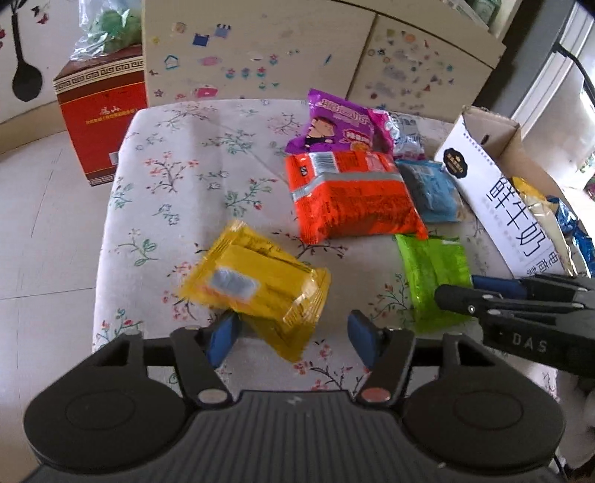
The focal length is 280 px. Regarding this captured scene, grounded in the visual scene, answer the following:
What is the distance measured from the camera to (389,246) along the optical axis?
216 mm

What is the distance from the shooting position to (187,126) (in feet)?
0.840

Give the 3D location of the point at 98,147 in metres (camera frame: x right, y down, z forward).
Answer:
(-0.409, -0.212, 0.445)

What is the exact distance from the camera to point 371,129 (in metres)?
0.269

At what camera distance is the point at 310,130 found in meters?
0.244

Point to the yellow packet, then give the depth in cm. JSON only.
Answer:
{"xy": [257, 282], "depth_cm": 15.2}

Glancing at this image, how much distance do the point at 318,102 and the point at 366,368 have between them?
0.258m

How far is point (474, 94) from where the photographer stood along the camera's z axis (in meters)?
0.366

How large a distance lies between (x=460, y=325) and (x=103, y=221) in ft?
2.039

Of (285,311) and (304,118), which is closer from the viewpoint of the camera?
(285,311)

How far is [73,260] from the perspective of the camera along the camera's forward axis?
1.388 feet

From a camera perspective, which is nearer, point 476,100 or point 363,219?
point 363,219

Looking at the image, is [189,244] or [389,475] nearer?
[389,475]

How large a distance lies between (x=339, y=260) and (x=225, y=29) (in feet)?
0.886

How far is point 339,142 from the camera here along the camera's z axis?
0.809 feet

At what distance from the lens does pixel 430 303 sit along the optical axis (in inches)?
7.14

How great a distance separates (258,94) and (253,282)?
0.881ft

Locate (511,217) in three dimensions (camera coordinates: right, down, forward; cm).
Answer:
(22.4, -3.1, 21.8)
